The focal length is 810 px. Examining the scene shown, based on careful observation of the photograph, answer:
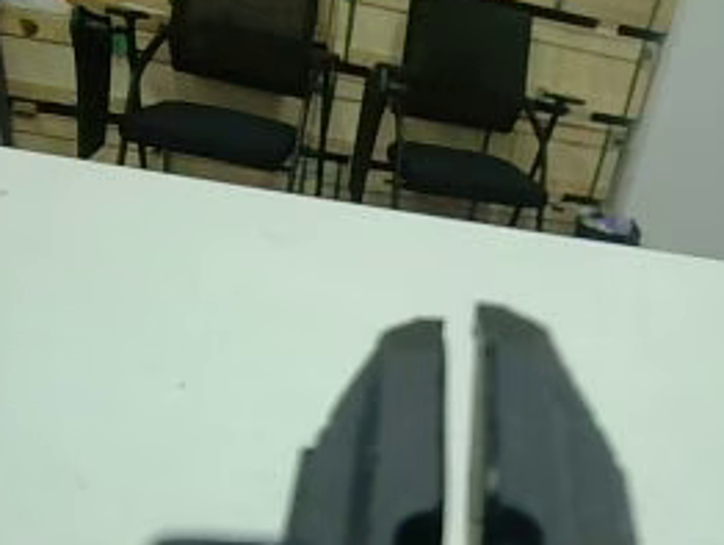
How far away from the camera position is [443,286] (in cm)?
48.5

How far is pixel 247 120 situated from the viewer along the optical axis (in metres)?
2.668

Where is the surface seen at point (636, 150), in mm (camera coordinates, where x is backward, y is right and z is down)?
(-2835, 951, -421)

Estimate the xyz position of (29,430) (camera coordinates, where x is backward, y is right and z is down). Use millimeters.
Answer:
(-282, -111, 53)

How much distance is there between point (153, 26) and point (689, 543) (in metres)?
2.914

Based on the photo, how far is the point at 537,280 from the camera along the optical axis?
0.528 metres

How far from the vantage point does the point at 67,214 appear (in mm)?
494

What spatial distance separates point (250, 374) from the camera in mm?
343

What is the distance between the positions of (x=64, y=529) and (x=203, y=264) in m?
0.234

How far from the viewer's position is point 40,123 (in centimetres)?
281.8

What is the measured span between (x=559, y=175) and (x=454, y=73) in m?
0.661

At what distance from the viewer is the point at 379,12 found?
301.5cm

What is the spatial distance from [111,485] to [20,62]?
2776mm

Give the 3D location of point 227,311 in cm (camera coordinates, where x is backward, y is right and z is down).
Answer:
(-40.0, -6.4, 1.9)

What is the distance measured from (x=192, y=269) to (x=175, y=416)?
0.498 feet

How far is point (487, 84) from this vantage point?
104.28 inches

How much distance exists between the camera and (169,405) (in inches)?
12.21

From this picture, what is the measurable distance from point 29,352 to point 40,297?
0.056 metres
